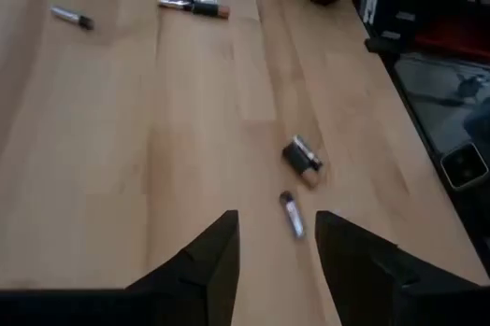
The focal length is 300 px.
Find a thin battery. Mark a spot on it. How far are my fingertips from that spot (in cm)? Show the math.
Where the fingertips would meet: at (280, 223), depth ≈ 11.0 cm
Thin battery: at (293, 215), depth ≈ 27.8 cm
Forward = object depth − fingertip depth = 27.8 − 11.0 = 16.8 cm
Right of the fingertips ≈ 2.7 cm
Down from the fingertips ≈ 2.2 cm
Total distance = √(forward² + right² + down²) = √(16.8² + 2.7² + 2.2²) = 17.2 cm
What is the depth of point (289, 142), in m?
0.33
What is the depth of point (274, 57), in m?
0.40
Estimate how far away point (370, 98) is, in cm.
41.1
